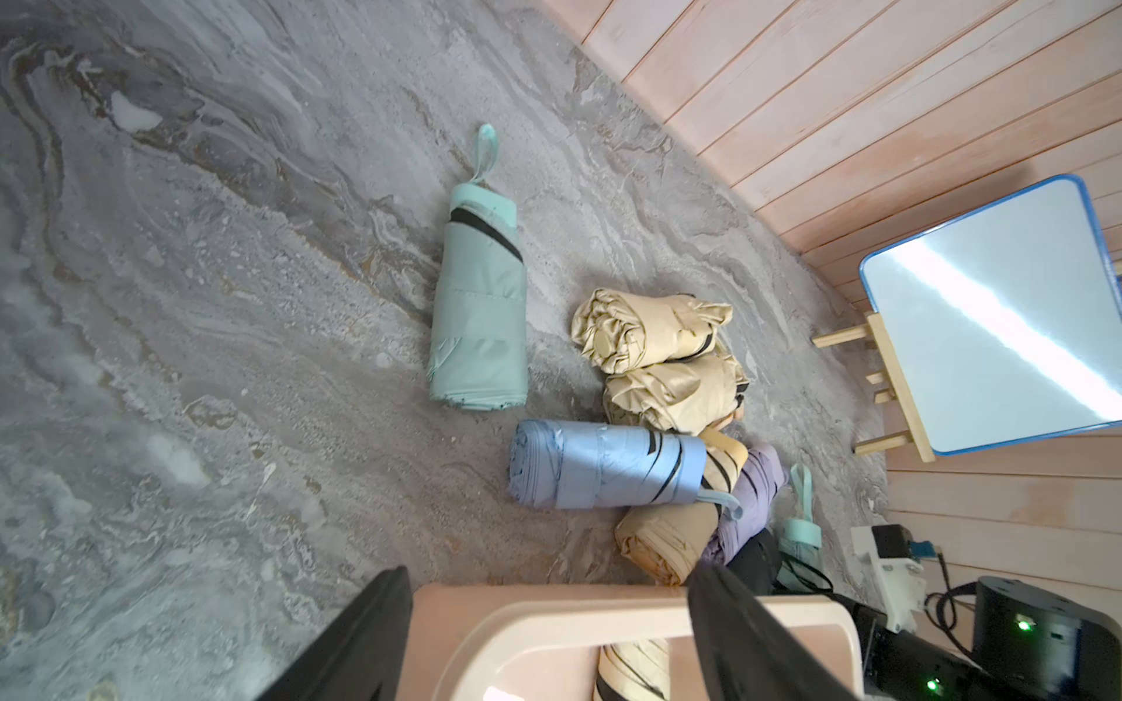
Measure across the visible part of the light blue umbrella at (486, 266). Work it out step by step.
Physical span: about 5.9 cm
Opposite edges: (441, 268), (524, 266)
Span in the image = sqrt((524 - 441)^2 + (268 - 266)^2) = 83 px
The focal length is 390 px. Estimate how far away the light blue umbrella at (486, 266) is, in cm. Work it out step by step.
Depth = focal length * physical span / span in the image = 390 * 5.9 / 83 = 27.7 cm
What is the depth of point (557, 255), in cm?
35.7
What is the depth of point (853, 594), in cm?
54.7
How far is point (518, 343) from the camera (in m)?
0.277
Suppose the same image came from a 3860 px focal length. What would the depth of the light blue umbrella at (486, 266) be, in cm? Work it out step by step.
Depth = focal length * physical span / span in the image = 3860 * 5.9 / 83 = 274.4 cm
